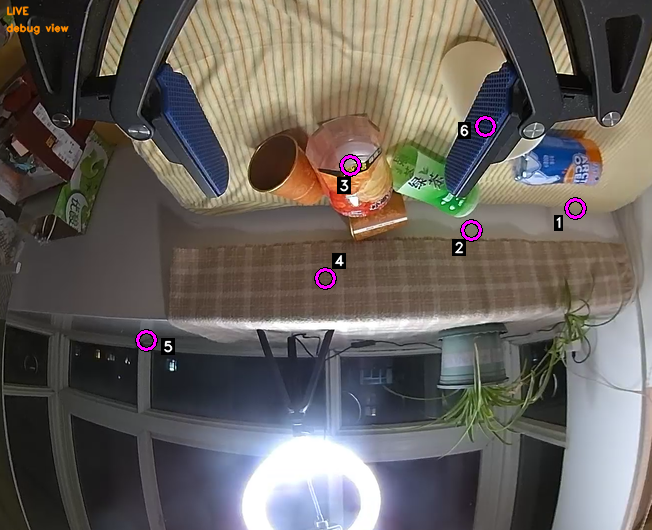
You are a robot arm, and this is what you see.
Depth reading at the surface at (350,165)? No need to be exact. 0.27 m
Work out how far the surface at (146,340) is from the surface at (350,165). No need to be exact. 1.31 m
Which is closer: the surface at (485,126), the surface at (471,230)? The surface at (485,126)
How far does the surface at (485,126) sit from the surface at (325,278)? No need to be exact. 0.38 m
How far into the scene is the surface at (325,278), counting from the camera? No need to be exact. 0.45 m
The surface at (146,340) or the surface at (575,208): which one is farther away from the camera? The surface at (146,340)
